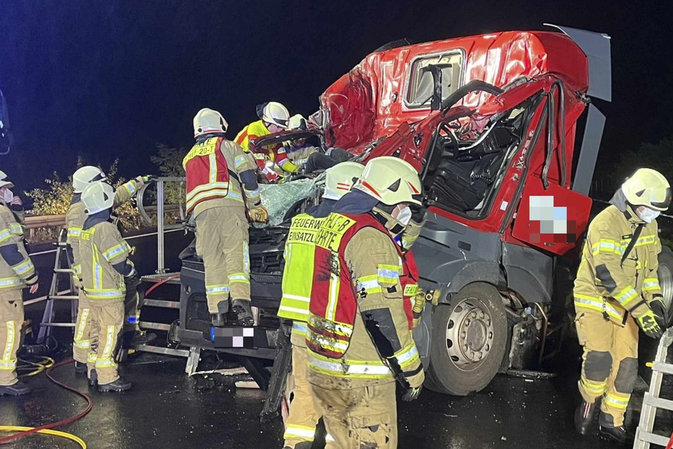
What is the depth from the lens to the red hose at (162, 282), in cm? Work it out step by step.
Edges: (144, 293), (179, 274)
Real size across the view ≈ 39.8 cm
Size in pixels = √((179 − 144)² + (293 − 274)²) = 40 px
Focal length ≈ 700 px
Distance from the camera = focal length × real size ÷ size in pixels = 700 × 39.8 ÷ 40 = 696.5 cm
